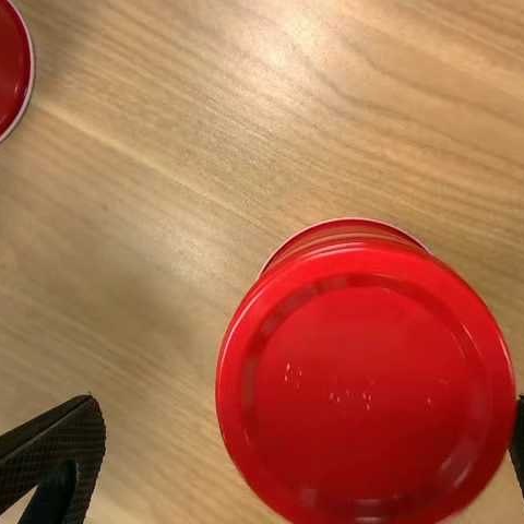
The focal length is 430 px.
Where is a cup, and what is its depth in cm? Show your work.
Location: (366, 382)
Endpoints: (217, 371), (512, 371)
Size in the image = 512 - 217 = 295 px
Physical size: about 6.0 cm
Depth = focal length * physical size / size in the image = 430 * 6.0 / 295 = 8.7 cm
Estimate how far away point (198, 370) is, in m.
0.20
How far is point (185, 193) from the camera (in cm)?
20.6
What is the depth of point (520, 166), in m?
0.19
